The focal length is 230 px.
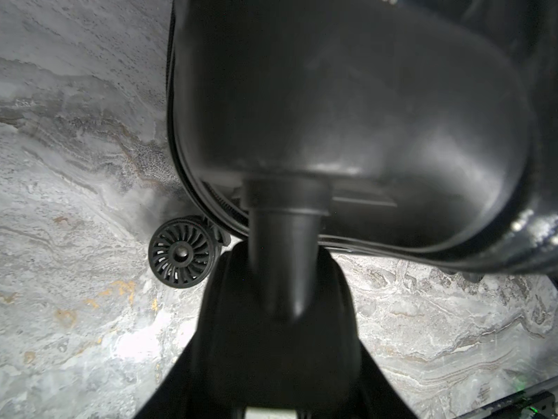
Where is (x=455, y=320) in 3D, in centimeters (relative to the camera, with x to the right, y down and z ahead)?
(28.0, 16.4, 37.7)

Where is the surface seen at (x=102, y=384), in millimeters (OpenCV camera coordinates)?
(-151, 140, 204)

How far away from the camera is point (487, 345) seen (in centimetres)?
40.8

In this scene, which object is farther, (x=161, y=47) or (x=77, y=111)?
(x=161, y=47)

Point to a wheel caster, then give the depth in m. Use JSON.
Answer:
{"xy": [182, 253], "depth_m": 0.186}

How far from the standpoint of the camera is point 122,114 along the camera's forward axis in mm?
205

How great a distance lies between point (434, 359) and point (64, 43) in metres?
0.56

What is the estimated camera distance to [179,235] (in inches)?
7.25

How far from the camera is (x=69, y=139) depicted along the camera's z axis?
19.2 cm

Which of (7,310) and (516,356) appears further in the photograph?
(516,356)

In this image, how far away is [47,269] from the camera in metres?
0.19

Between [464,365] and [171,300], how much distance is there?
1.503 feet

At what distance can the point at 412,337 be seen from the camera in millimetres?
342

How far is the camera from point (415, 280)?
34.4 centimetres

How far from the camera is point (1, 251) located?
0.583 ft

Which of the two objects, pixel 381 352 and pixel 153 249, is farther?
pixel 381 352

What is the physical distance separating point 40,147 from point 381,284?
0.38 m

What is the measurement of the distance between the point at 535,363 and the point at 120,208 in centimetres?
74.0
